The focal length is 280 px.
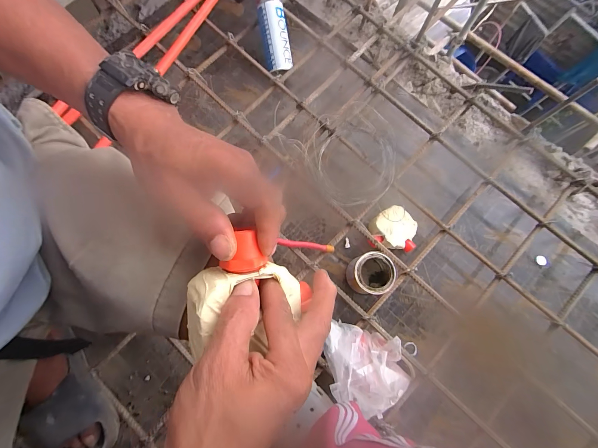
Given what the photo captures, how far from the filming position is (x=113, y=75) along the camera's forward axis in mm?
215

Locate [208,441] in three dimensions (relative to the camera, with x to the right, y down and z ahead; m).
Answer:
(-0.048, 0.114, 0.149)

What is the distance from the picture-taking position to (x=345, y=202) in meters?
0.625

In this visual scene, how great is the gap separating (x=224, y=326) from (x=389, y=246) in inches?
20.05

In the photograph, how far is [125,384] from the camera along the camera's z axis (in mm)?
594

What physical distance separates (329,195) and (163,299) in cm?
44.1

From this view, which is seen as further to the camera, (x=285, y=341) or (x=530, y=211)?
(x=530, y=211)

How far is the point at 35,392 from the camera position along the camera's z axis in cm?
46.7

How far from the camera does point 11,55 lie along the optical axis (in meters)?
0.218

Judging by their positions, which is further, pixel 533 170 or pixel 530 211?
pixel 533 170

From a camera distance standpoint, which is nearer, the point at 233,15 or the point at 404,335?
the point at 404,335

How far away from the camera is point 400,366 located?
1.849 ft

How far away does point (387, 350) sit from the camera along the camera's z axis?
0.546m

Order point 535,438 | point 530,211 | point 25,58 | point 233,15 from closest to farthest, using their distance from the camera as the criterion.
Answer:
point 25,58, point 535,438, point 530,211, point 233,15

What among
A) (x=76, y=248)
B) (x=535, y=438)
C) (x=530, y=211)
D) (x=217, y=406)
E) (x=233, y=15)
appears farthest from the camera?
(x=233, y=15)

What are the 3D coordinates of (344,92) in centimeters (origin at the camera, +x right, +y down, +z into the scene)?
(12.7, -36.4, 78.4)

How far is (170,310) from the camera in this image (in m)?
0.255

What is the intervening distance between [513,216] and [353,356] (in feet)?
1.705

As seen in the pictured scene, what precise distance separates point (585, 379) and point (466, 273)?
30.9 centimetres

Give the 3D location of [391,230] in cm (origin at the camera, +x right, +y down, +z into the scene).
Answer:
(20.6, 1.5, 63.3)

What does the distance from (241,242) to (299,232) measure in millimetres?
461

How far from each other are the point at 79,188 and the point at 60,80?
122 millimetres

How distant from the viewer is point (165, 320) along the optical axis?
0.258 m
